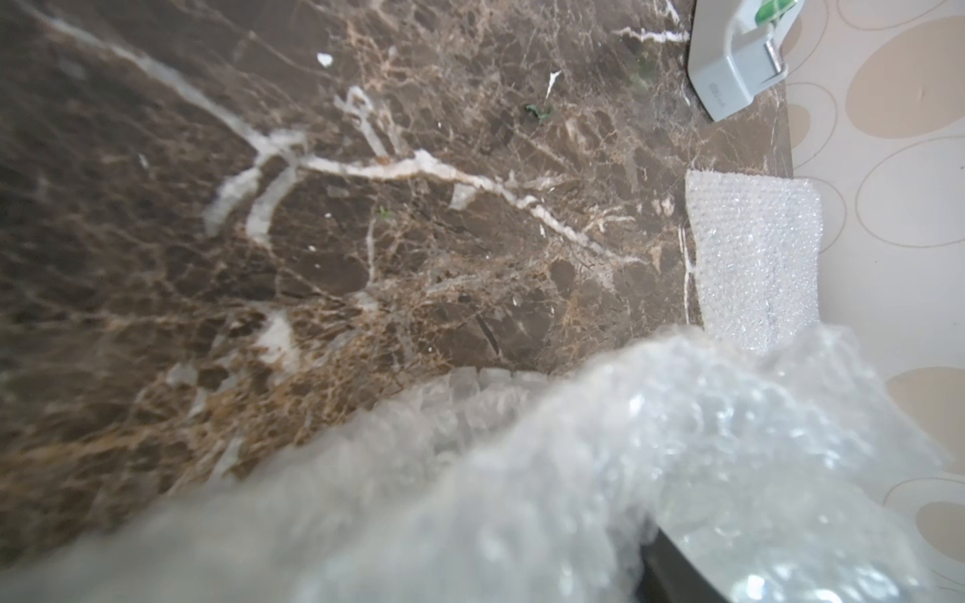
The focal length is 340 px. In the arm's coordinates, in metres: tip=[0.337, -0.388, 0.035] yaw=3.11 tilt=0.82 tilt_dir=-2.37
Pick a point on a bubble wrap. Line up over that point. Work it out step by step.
Bubble wrap: at (755, 216)
Spot straight below the gripper: (438, 468)
Offset right in the picture ~ 0.295 m
Offset up in the picture ~ 0.133 m
Picture right, in the arm's axes = (cos(yaw), sin(yaw)) = (cos(3.11), sin(3.11)) = (-1.000, 0.032)
Picture up, in the arm's axes = (-sin(yaw), cos(yaw)) = (-0.032, -1.000)
Move = offset right * picture right + offset up * picture up = 0.295 * (-1.000, 0.032) + 0.133 * (-0.032, -1.000) = (-0.299, -0.124) m
Target = tip + move = (0.337, -0.388) + (-0.299, -0.124) = (0.038, -0.512) m
Distance to move = sqrt((-0.299)**2 + (-0.124)**2) = 0.324 m
Lined up before the move (within 0.02 m)? 0.324 >= 0.02, so no
